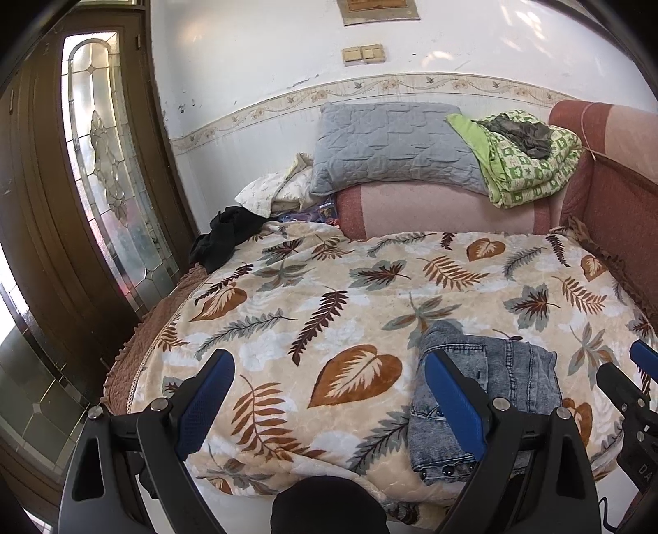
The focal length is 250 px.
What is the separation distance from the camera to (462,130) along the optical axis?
63.4 centimetres

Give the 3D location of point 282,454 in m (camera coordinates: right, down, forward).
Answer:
(-0.062, 0.236, 0.286)

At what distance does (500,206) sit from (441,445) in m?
0.708

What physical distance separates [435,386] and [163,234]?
1335mm

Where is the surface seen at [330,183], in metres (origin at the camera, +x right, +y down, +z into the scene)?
(0.009, -0.334, 0.807)

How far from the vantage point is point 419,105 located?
72.9 cm

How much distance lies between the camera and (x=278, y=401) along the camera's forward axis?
35.8cm

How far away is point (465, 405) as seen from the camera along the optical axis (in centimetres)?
7.2

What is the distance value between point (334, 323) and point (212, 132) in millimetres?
1172

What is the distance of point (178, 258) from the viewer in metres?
1.170

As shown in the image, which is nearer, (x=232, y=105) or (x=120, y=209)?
(x=120, y=209)

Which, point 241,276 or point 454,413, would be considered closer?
point 454,413

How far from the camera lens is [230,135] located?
1.025m

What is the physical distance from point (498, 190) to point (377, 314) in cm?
55.0

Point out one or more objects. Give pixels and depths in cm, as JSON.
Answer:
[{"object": "grey pillow", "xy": [391, 143], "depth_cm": 70.8}]

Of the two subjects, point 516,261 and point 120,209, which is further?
point 120,209

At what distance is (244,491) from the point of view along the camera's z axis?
278mm

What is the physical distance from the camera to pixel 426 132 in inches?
27.03
